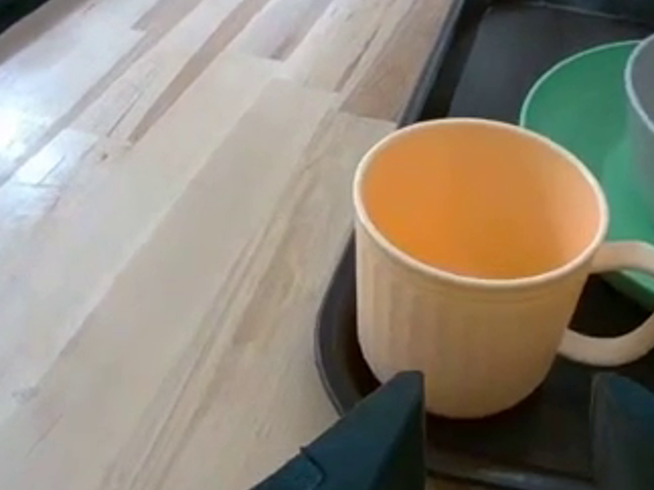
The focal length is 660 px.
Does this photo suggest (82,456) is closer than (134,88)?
Yes

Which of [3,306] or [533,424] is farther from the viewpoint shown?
[3,306]

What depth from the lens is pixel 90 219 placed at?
0.357 meters

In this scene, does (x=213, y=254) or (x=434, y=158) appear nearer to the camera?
(x=434, y=158)

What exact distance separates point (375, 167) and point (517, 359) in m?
0.083

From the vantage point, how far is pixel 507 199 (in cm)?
25.5

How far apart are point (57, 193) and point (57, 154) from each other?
0.112 ft

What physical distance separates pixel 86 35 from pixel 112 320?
0.261 metres

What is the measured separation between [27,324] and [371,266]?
0.173 meters

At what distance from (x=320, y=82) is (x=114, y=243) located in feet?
0.583

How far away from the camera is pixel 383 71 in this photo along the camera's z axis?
1.489 feet

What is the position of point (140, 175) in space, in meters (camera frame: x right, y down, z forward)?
(-0.096, -0.036, 0.381)

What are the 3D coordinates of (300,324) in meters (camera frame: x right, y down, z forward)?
(-0.010, 0.036, 0.300)

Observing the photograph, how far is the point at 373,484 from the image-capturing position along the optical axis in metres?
0.066

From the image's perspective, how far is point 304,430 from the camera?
0.261 meters

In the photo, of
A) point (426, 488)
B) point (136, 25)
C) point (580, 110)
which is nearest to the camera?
point (426, 488)

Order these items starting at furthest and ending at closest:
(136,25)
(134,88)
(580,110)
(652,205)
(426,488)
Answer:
(136,25) > (134,88) > (580,110) > (652,205) > (426,488)

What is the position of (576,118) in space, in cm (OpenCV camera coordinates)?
(14.7, -7.6, 37.4)

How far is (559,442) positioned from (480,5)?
1.225 feet

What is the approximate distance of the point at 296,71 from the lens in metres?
0.456

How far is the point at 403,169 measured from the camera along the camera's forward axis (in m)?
0.245

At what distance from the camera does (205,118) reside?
0.418m

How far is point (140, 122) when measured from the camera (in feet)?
1.364
